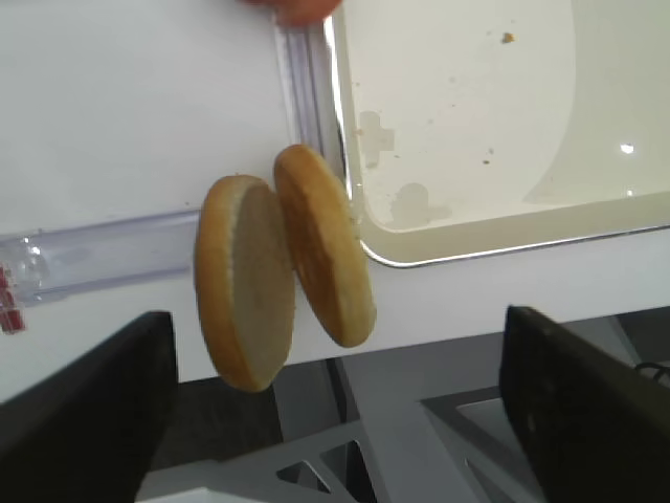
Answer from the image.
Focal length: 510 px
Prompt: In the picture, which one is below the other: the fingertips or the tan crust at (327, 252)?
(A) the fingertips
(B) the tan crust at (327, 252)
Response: A

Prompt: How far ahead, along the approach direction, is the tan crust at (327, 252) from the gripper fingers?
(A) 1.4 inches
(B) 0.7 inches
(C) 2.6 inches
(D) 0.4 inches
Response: C

